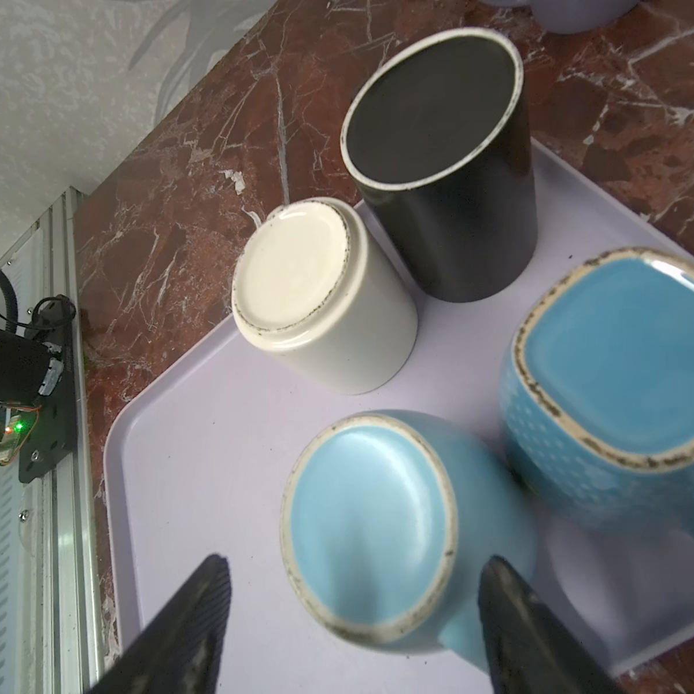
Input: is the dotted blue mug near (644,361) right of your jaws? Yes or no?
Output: Yes.
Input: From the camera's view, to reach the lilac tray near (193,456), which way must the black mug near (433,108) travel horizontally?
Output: Left.
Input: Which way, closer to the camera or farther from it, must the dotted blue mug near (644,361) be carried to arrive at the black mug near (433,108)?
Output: Farther.
